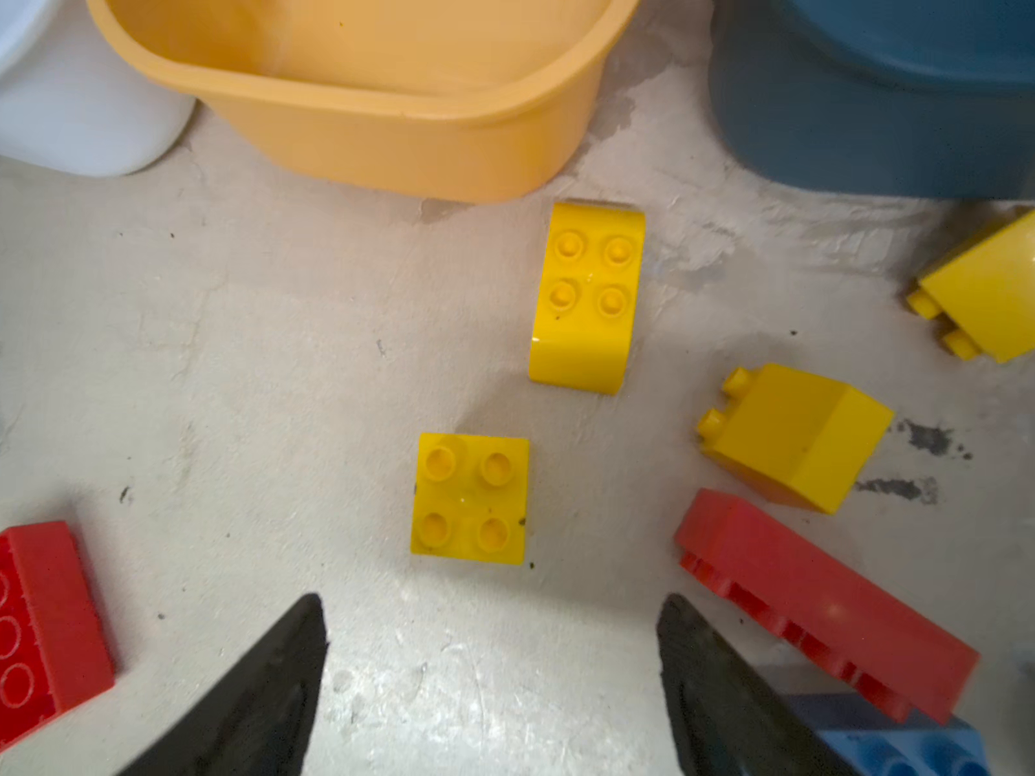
Question: How must the curved brick at (x=587, y=296) translate in the camera frame (left/right, up/down, forward/back) to arrive where the square yellow brick at (x=469, y=496) is? In m, please. A rough figure will do.
Answer: left 0.04, down 0.06, back 0.02

Question: From this view, does the square yellow brick at (x=469, y=496) appear wider than 0.02 metres? Answer yes or no.
Answer: Yes

Question: Is the curved brick at (x=587, y=296) narrower than a width of 0.02 metres? Answer yes or no.
Answer: No

